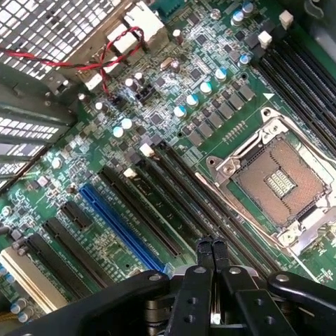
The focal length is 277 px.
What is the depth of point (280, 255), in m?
0.216
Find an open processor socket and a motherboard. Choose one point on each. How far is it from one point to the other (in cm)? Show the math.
Open processor socket: pixel (282, 183), depth ≈ 21.3 cm
Motherboard: pixel (177, 98), depth ≈ 21.5 cm
Difference in the image plane ≈ 10.5 cm
Depth difference = 21.5 - 21.3 = 0.2 cm
Distance = √(difference in the image plane² + depth difference²) = √(10.5² + 0.2²) = 10.5 cm
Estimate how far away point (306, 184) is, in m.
0.211
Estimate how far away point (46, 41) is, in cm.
15.8
